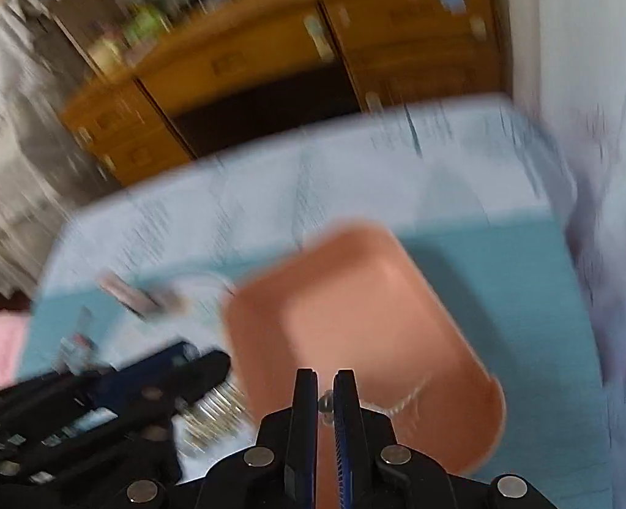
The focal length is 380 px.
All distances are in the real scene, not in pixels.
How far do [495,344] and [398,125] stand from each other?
0.815 ft

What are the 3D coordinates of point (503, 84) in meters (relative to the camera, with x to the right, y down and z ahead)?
(0.421, -0.393, 0.702)

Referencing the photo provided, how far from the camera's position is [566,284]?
8.63 inches

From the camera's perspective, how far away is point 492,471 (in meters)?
0.18

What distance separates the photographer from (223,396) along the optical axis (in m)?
0.27

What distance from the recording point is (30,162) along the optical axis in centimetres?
94.0

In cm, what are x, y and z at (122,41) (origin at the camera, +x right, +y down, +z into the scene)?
(-60.6, -69.8, 95.0)

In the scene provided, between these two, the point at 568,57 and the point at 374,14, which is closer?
the point at 568,57

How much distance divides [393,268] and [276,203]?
0.15 metres

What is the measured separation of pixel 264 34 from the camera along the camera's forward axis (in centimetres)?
70.1

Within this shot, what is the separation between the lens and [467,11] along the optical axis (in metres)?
0.58

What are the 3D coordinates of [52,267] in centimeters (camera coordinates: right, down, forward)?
(-44.3, 1.1, 52.6)

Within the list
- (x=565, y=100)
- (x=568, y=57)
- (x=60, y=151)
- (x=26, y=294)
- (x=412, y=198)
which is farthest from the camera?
(x=26, y=294)

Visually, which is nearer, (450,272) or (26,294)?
(450,272)

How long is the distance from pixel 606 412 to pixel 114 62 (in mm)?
1267

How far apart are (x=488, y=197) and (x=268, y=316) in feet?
0.67

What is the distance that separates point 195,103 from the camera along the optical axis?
2.872 ft

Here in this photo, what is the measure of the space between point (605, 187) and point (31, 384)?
49.7 centimetres

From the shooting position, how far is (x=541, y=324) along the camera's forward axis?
212 mm

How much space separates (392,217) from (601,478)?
0.25 m

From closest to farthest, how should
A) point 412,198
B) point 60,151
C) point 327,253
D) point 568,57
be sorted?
point 327,253 → point 412,198 → point 568,57 → point 60,151

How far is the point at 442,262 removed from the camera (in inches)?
10.54

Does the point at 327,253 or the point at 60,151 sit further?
the point at 60,151
